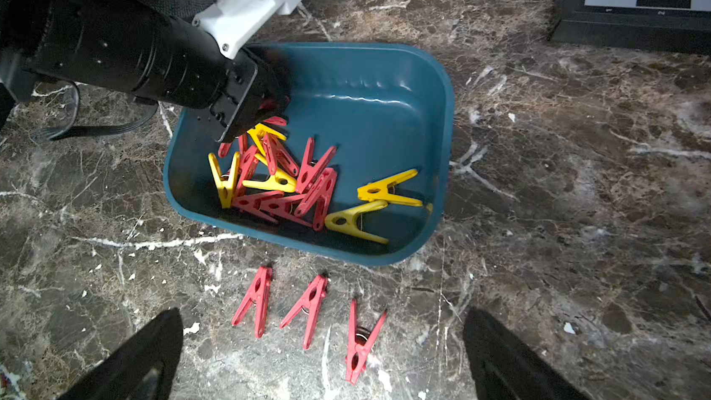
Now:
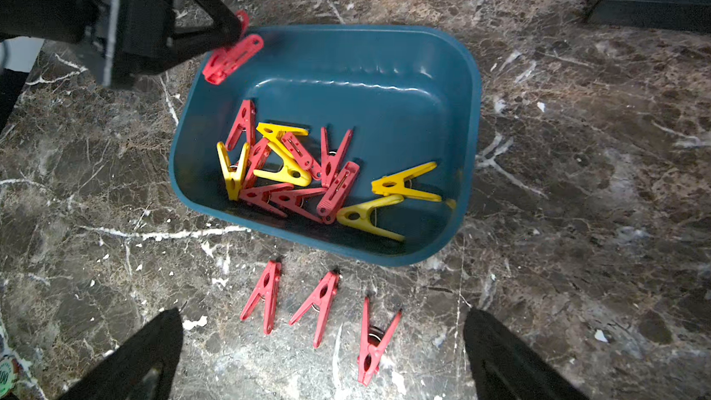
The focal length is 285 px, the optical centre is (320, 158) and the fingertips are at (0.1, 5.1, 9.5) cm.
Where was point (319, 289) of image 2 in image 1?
[308, 292]
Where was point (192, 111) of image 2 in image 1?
[185, 123]
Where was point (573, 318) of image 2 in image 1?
[544, 312]
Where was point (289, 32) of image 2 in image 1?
[278, 49]
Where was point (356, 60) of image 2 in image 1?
[341, 75]
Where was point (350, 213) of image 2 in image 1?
[337, 219]
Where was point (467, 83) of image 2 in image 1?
[442, 96]
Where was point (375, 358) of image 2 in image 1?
[361, 357]
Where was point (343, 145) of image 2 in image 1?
[328, 153]
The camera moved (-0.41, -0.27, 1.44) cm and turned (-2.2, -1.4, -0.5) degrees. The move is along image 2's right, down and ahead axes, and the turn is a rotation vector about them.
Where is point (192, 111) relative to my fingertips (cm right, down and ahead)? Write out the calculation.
In image 1: (185, 123)
Lens distortion: small
With the camera's turn undone = (185, 123) rotated by (2.2, 1.4, 0.5) degrees = (193, 111)
Shift in x = 193 - 192 = 1 px, too small to triangulate
Estimated depth ≈ 26.9 cm
Right of the camera ≈ -12.2 cm
Down from the camera ≈ -4.2 cm
Offset = (right, down, depth) - fingertips = (-12.2, -4.2, 26.9) - (0.1, 5.1, 9.5) = (-12.3, -9.3, 17.4) cm
Between the fingers? no
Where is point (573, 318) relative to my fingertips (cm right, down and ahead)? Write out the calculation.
In image 1: (544, 312)
Lens distortion: small
With the camera's turn undone = (544, 312) rotated by (2.2, 1.4, 0.5) degrees = (550, 303)
Shift in x = 550 - 573 = -23 px
Pixels from centre = 550 - 320 = 230 px
Depth = (focal length × move right - pixels from centre × move ahead) / shift = (285 × (-0.41) - 230 × 1.44) / (-23) = (-116.85 - 331.2) / (-23) = -448.05 / (-23) = 19.5 cm
Right of the camera ≈ 17.4 cm
Down from the camera ≈ 10.2 cm
Offset = (right, down, depth) - fingertips = (17.4, 10.2, 19.5) - (0.1, 5.1, 9.5) = (17.3, 5.1, 10.0) cm
Between the fingers? no
